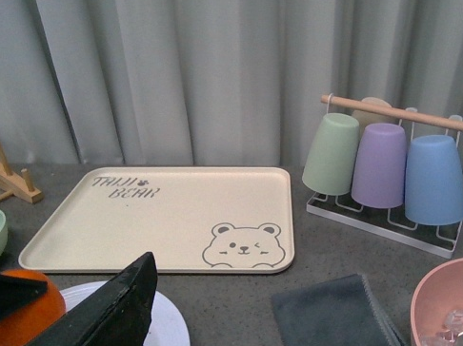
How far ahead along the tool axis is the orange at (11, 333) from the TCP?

Approximately 4.6 in.

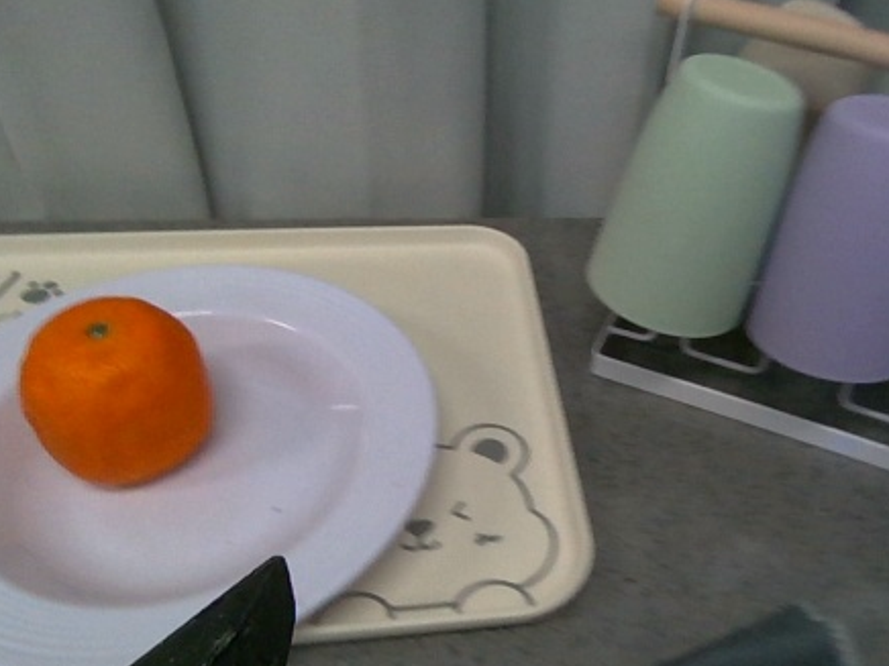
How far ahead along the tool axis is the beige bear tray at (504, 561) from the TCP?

Approximately 7.4 in.

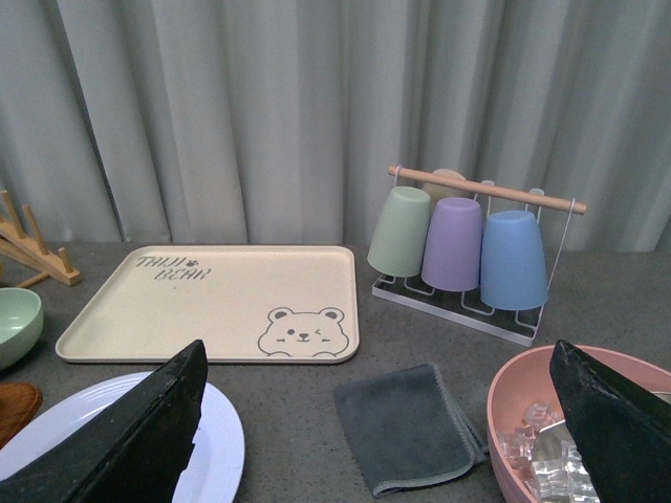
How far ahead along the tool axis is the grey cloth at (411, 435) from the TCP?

Approximately 7.6 in.

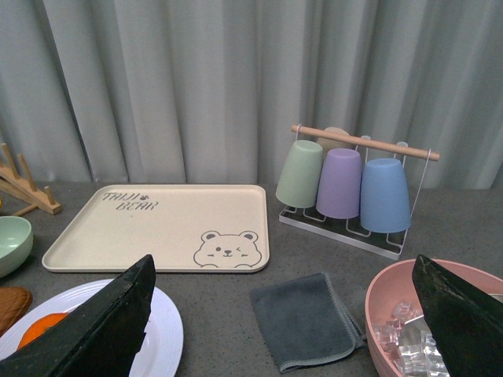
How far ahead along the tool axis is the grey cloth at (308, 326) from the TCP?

Approximately 7.6 in.

